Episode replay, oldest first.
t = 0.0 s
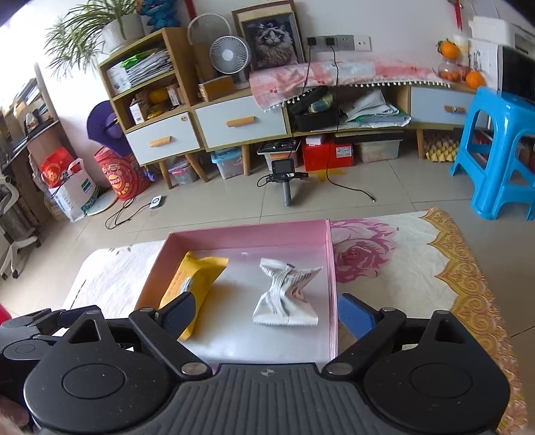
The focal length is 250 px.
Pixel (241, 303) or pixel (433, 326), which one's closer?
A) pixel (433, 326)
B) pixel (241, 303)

A) pixel (433, 326)

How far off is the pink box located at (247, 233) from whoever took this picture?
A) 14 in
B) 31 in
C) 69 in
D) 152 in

A) 14 in

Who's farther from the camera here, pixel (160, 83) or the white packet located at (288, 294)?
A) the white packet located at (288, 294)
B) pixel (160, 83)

B) pixel (160, 83)

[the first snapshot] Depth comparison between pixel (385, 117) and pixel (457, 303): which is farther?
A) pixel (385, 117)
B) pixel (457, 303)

A) pixel (385, 117)

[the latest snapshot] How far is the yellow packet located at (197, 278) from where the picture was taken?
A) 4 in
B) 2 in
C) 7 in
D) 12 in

D) 12 in

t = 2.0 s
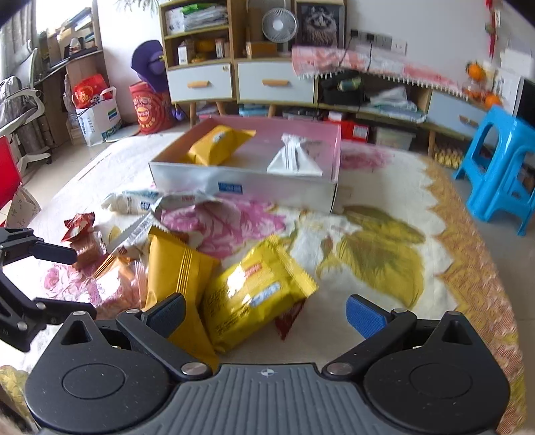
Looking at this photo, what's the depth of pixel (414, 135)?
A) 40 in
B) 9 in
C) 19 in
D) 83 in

A) 40 in

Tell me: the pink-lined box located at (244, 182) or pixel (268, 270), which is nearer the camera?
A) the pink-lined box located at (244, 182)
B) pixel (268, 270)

B) pixel (268, 270)

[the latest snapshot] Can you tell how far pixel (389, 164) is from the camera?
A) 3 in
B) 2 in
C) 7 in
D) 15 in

D) 15 in

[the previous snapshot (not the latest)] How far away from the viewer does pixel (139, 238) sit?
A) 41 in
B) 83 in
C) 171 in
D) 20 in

A) 41 in

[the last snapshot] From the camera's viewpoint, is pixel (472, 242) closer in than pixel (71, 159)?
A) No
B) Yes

B) Yes

